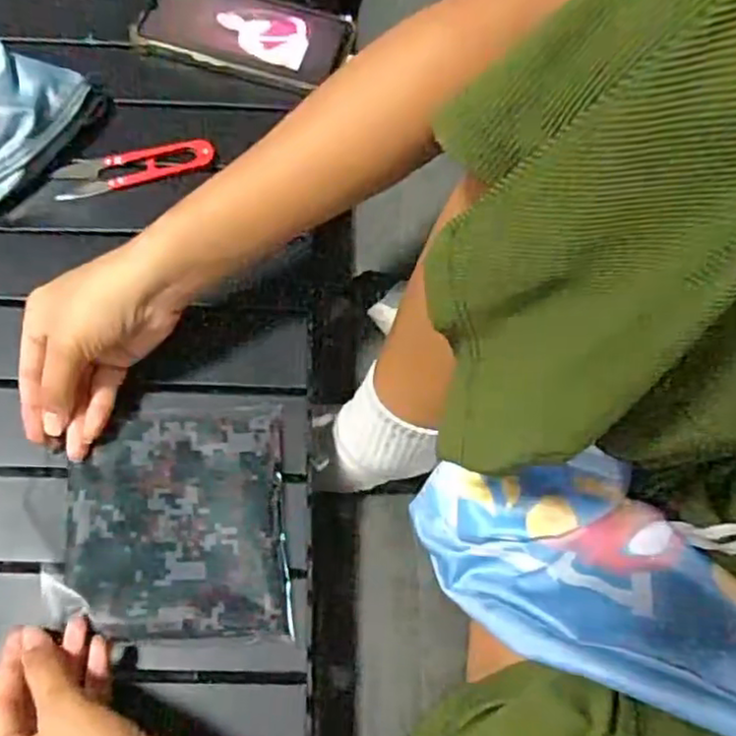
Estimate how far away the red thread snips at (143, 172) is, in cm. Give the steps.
Opposite edges: (53, 183), (216, 152)
Real size ≈ 12.2 cm
Size in the image = √((216 - 53)² + (183 - 152)²) = 166 px
Focal length ≈ 670 px
Distance = focal length × real size / size in the image = 670 × 12.2 / 166 = 49.2 cm
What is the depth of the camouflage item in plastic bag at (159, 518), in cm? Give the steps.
Opposite edges: (173, 394), (173, 640)
Real size ≈ 14.4 cm
Size in the image = 640 - 394 = 246 px
Distance = focal length × real size / size in the image = 670 × 14.4 / 246 = 39.2 cm
